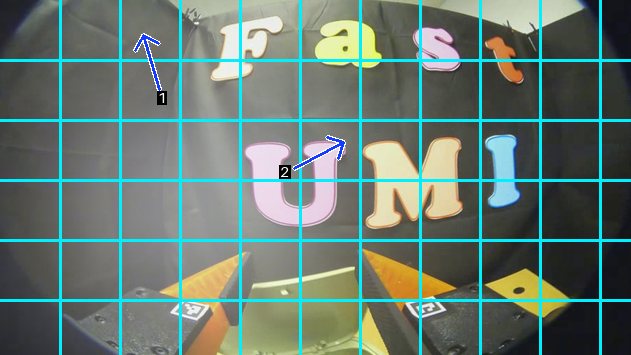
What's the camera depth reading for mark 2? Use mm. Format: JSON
{"result_mm": 615}
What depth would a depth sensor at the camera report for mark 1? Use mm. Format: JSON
{"result_mm": 381}
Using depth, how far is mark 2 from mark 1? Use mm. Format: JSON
{"result_mm": 772}
